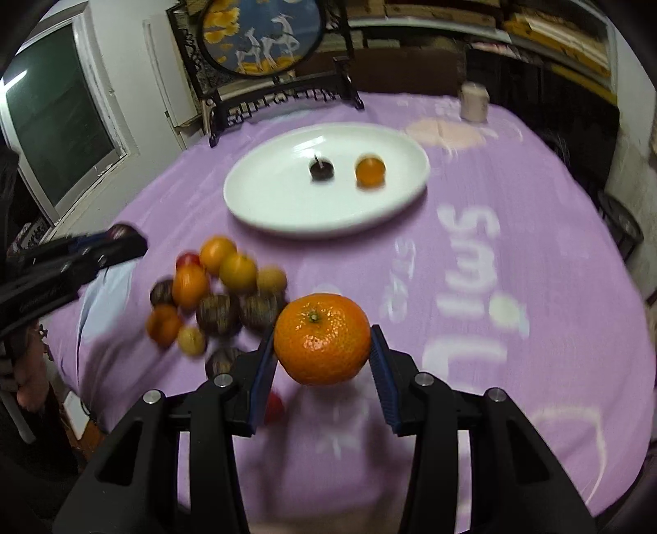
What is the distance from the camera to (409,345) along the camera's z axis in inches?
6.65

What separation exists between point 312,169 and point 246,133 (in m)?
0.315

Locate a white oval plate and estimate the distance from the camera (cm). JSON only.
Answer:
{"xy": [270, 205], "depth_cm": 29.2}

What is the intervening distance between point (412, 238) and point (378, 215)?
45 mm

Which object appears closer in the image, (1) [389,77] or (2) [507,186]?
(2) [507,186]

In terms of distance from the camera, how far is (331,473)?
0.383ft

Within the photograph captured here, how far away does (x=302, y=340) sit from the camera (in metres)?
0.100

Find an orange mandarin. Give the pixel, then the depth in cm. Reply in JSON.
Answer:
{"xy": [322, 338], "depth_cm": 9.9}

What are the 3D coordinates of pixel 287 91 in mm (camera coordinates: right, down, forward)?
(-95, -449, 524)

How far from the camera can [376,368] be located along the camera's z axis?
9.2cm

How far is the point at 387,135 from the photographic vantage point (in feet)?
1.076

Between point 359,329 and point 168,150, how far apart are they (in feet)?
5.285

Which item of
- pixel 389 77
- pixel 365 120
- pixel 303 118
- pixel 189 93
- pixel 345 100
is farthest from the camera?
pixel 189 93

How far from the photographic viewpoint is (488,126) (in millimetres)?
393

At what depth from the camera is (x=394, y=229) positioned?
0.246 meters

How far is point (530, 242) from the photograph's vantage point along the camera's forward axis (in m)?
0.199

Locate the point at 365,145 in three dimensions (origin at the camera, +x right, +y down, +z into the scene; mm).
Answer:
(61, -185, 348)

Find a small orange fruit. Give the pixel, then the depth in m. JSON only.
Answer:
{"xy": [370, 170], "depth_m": 0.265}

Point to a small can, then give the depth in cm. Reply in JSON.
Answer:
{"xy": [474, 101], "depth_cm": 38.0}

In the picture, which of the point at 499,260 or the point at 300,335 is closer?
the point at 300,335

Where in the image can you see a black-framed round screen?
(263, 37)

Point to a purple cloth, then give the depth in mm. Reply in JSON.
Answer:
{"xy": [513, 255], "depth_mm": 196}

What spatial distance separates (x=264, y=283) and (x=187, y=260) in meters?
0.095
